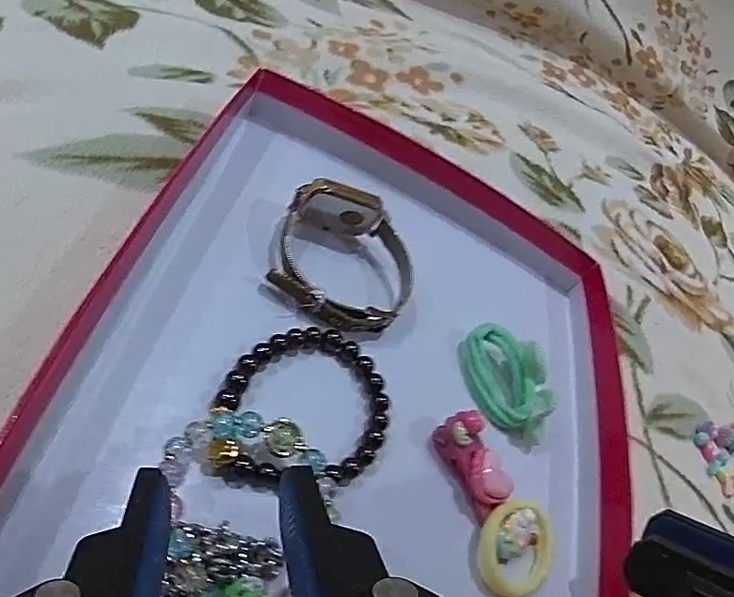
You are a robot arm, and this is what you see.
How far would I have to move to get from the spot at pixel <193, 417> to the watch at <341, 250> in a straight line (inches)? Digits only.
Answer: 4.2
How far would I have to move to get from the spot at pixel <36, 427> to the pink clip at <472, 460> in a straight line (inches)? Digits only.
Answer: 5.9
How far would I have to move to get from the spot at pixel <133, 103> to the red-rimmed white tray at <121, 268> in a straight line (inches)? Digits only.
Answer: 5.5
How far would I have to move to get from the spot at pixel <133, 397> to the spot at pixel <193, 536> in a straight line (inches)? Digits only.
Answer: 1.9
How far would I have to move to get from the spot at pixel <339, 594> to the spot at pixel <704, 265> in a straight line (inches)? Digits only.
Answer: 20.1
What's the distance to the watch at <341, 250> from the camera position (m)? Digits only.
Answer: 0.251
